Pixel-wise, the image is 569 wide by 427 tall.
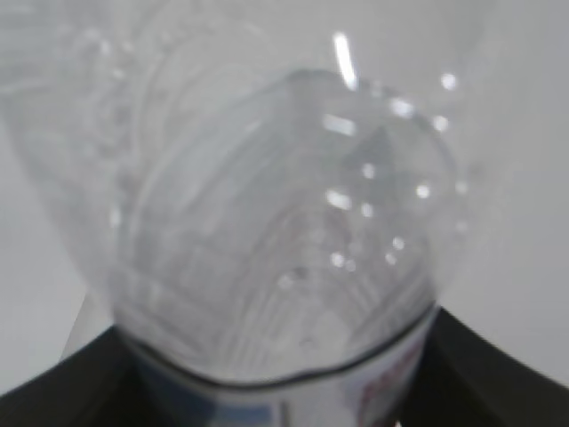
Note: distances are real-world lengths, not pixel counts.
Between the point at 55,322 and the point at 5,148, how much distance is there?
183 millimetres

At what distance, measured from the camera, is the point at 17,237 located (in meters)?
0.36

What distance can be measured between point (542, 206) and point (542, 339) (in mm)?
86

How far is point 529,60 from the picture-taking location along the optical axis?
318 millimetres

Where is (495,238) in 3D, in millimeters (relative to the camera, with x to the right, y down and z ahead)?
(143, 28, 300)

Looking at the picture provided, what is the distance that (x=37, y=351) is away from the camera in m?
0.41

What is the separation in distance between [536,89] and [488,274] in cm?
13.5

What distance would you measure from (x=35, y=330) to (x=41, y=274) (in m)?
0.05

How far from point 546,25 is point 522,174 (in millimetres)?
112

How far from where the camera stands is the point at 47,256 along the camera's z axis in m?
0.40

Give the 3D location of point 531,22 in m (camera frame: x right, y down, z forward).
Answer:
(0.178, -0.127, 0.320)

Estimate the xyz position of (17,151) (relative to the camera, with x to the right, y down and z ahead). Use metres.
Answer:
(-0.207, -0.035, 0.339)

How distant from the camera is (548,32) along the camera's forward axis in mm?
316

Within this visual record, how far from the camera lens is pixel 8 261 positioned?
361mm

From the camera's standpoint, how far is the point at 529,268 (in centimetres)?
28.8

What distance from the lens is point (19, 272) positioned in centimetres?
37.4

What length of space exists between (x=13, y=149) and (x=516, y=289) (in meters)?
0.38

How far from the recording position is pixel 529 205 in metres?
0.30
